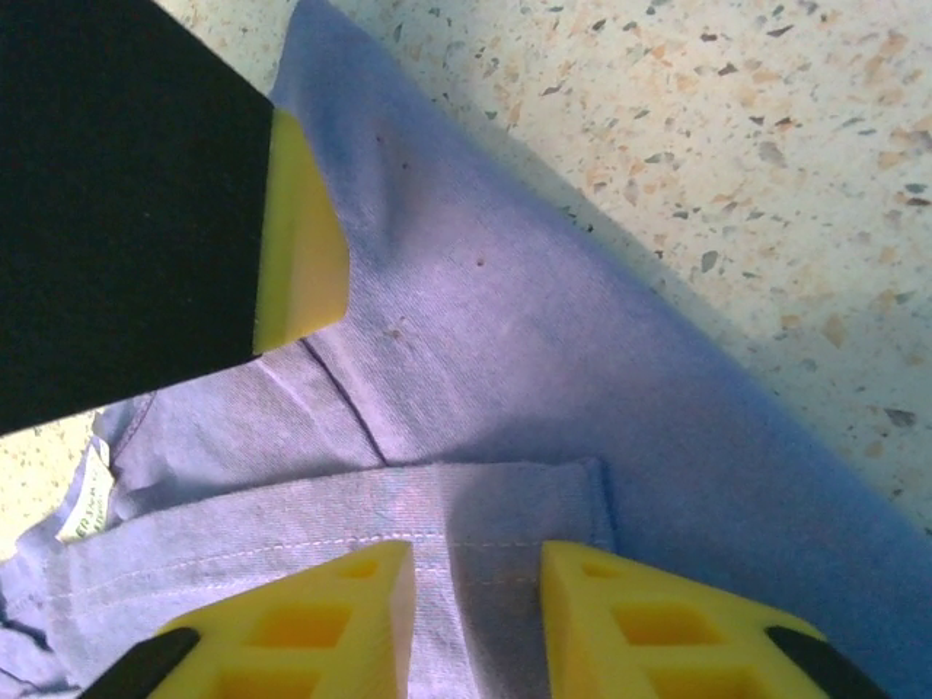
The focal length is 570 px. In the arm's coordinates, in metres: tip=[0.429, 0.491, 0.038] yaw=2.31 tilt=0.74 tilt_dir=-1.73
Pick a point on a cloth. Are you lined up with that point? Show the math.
Cloth: at (506, 396)
Where the gripper would land if lowered straight down: (502, 554)
Offset right in the image ~ -0.001 m
Offset up in the image ~ 0.028 m
Image right, in the arm's axes = (cos(yaw), sin(yaw)) = (cos(2.31), sin(2.31)) = (-0.674, 0.739)
Image up, in the arm's axes = (-sin(yaw), cos(yaw)) = (-0.739, -0.674)
Move = offset right * image right + offset up * image up = -0.001 * (-0.674, 0.739) + 0.028 * (-0.739, -0.674) = (-0.020, -0.020) m
Target = tip + move = (0.429, 0.491) + (-0.020, -0.020) = (0.409, 0.471) m
Distance to move = sqrt((-0.020)**2 + (-0.020)**2) = 0.028 m
Lined up (within 0.02 m)? 0.028 >= 0.02, so no
